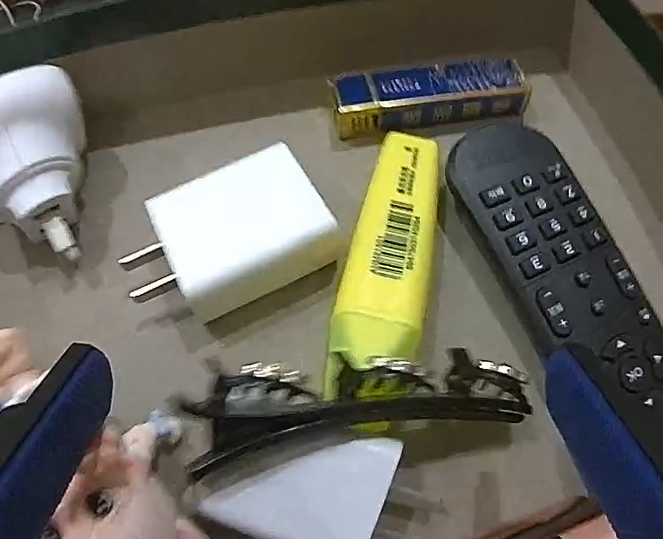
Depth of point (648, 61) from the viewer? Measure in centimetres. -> 16.7
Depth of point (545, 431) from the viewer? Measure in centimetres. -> 15.3
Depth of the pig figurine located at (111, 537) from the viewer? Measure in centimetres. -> 10.7
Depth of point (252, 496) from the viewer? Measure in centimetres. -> 11.9
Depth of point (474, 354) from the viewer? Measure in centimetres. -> 16.4
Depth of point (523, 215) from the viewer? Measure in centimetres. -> 16.6
